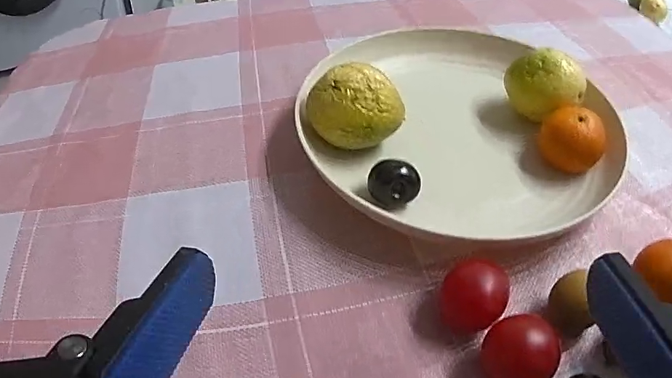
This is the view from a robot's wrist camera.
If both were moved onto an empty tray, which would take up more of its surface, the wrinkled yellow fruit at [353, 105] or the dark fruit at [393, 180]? the wrinkled yellow fruit
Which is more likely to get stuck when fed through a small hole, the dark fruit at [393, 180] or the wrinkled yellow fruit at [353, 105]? the wrinkled yellow fruit
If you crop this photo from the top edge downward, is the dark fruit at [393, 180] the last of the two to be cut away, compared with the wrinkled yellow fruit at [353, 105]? yes
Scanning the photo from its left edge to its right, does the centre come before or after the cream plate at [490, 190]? before
